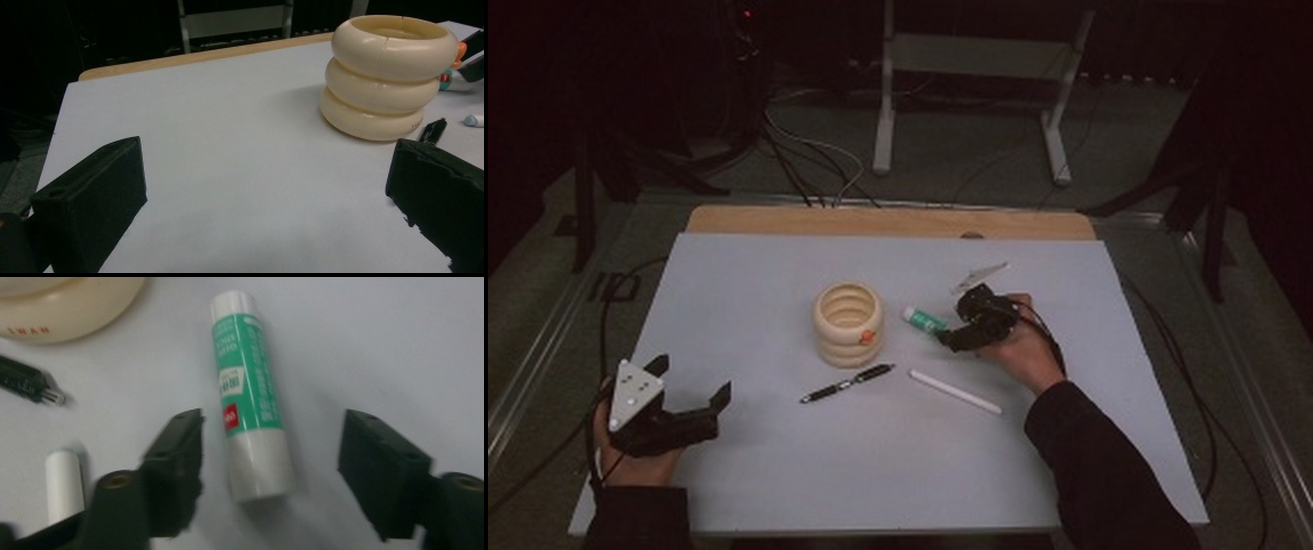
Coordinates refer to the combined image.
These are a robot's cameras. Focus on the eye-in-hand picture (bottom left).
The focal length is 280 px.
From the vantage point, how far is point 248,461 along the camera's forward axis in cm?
10.6

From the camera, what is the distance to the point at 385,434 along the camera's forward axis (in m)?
0.079

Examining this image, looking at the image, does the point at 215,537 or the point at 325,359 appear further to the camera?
the point at 325,359

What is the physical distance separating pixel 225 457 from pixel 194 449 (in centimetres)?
4.9

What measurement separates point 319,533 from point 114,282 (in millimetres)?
149

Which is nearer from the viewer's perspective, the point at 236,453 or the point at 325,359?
the point at 236,453

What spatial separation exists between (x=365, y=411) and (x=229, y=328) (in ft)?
0.256

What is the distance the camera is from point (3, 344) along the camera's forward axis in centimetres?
15.0

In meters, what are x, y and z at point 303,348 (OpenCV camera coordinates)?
(0.033, -0.035, 0.151)

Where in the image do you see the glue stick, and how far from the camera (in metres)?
[248,391], 0.115 metres

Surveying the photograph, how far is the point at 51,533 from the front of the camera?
0.060 m

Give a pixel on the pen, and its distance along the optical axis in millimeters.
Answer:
(14, 378), 135 millimeters

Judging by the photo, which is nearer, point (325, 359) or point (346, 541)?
point (346, 541)

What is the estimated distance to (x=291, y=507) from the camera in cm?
12.3

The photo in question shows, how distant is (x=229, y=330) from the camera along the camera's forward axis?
0.126 m

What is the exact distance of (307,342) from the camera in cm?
15.2

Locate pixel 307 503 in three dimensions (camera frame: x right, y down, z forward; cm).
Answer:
(3.0, 4.0, 12.4)

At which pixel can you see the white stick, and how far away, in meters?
(63,484), 0.118 meters

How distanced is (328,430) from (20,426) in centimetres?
15.0

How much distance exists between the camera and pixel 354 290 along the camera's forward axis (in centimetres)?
16.5
